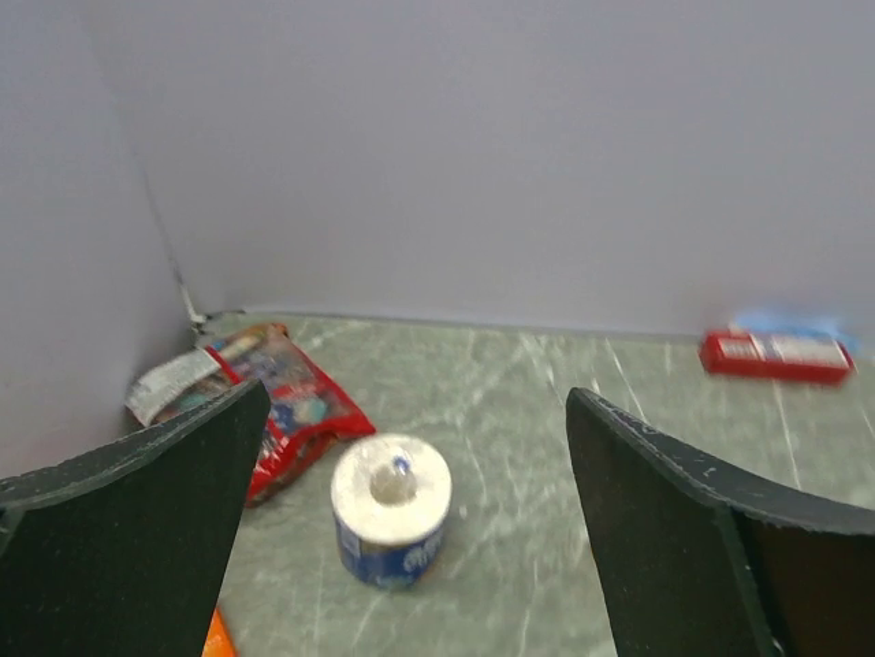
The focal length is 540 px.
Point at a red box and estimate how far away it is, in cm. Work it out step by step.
Pixel: (728, 352)
Edge pixels: (700, 350), (852, 363)
Apparent size = sqrt((852 - 700)^2 + (363 - 350)^2) = 153 px
Actual size: about 19.2 cm
Distance = focal length * actual size / apparent size = 540 * 19.2 / 153 = 67.8 cm
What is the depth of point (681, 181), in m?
0.60
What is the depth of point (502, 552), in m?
0.53
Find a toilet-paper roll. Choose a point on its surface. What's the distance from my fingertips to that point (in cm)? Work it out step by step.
Where the fingertips would meet: pixel (414, 395), depth: about 14.9 cm
Toilet-paper roll: pixel (390, 482), depth: about 46.0 cm
Forward = object depth - fingertip depth = 46.0 - 14.9 = 31.1 cm
Right of the fingertips: about -3.3 cm
Down from the fingertips: about 11.2 cm
Total distance = sqrt(forward^2 + right^2 + down^2) = sqrt(31.1^2 + (-3.3)^2 + 11.2^2) = 33.2 cm
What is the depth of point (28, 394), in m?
0.43
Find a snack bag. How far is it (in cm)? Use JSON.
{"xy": [315, 416], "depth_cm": 56.2}
